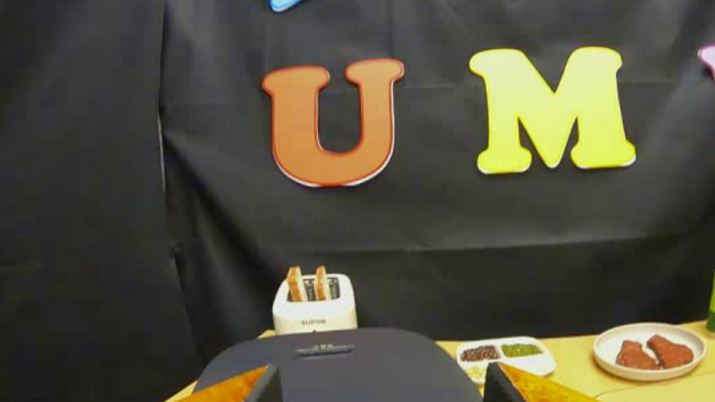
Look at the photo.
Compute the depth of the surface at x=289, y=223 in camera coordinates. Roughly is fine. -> 0.92 meters.
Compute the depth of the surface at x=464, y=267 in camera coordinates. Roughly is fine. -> 0.86 meters.
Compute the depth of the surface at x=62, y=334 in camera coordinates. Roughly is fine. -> 0.67 meters.
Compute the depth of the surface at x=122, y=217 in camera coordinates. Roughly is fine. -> 0.83 meters.
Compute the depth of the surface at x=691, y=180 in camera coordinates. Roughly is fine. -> 0.70 meters.
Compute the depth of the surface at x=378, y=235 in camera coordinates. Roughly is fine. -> 0.89 meters.
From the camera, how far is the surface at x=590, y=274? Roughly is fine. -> Approximately 0.79 meters.
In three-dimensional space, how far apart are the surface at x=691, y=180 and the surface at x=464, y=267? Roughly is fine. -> Roughly 0.55 meters.
